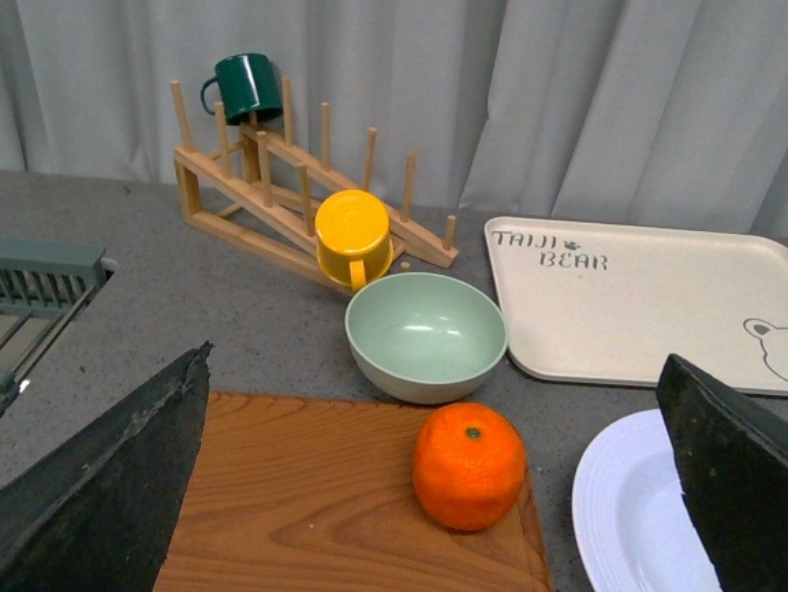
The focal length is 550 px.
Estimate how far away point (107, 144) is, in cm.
73.8
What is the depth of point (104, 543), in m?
0.069
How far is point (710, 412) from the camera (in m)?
0.083
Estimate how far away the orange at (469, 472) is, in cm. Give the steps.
Real span ≈ 7.8 cm
Edge pixels: (469, 402), (469, 529)
Span in the image = 529 - 402 = 127 px
Depth = focal length · real span / span in the image = 550 · 7.8 / 127 = 33.8 cm
